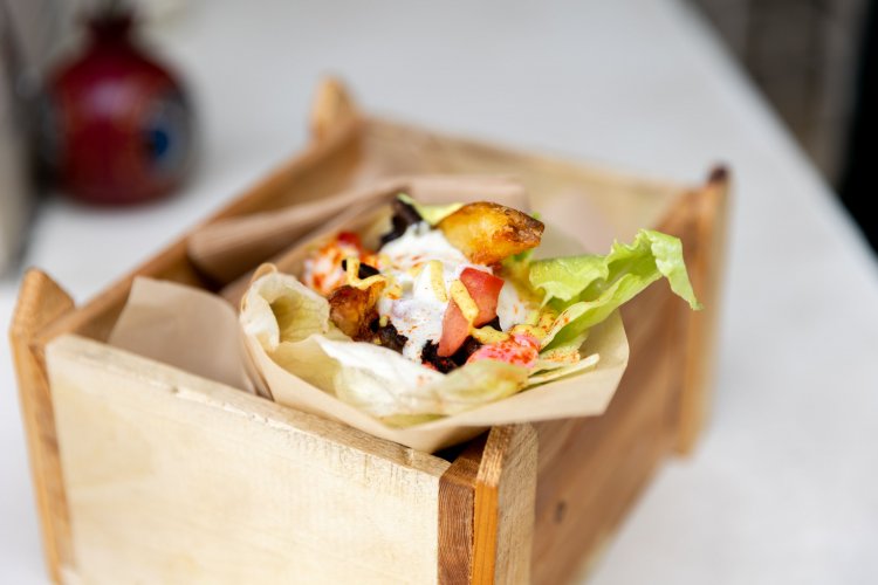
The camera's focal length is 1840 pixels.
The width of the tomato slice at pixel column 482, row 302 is 1.8 cm.
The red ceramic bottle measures 8.8 cm across.
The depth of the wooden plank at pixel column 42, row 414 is 78.6 cm.
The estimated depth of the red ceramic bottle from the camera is 109.5 cm.
